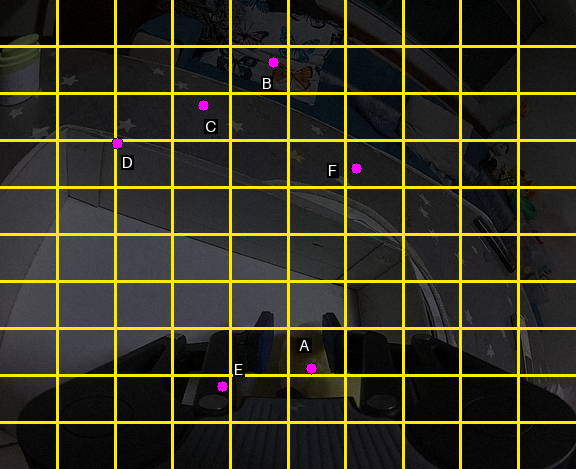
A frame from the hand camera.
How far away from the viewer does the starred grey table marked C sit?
34.2 cm.
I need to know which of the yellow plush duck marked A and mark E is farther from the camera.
The yellow plush duck marked A.
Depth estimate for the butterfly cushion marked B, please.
121.7 cm.
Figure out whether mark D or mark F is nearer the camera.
Mark D.
